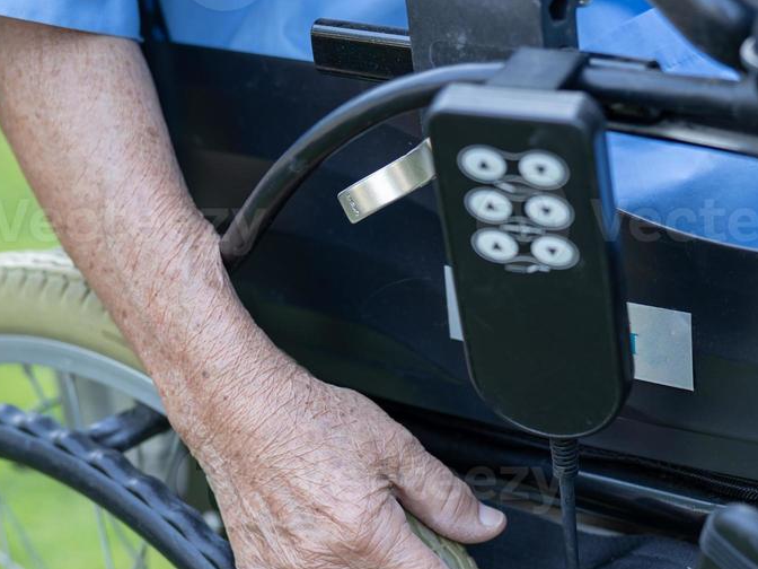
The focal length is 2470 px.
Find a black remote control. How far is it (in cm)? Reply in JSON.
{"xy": [534, 255], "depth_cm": 94.7}
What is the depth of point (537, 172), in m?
0.924
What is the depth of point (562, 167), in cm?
91.8
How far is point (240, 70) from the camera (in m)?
1.116
